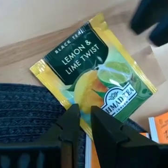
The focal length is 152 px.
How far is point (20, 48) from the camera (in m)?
0.084
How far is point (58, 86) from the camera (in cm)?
9.4
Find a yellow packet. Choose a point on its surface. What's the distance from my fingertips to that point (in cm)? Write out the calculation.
Where the fingertips would meet: pixel (85, 111), depth ≈ 11.0 cm
Yellow packet: pixel (96, 74), depth ≈ 10.2 cm
Ahead = object depth − fingertip depth = 10.2 − 11.0 = -0.8 cm
Right of the fingertips ≈ 0.6 cm
Down from the fingertips ≈ -2.6 cm
Distance = √(ahead² + right² + down²) = √((-0.8)² + 0.6² + (-2.6)²) = 2.8 cm
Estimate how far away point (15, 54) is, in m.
0.083
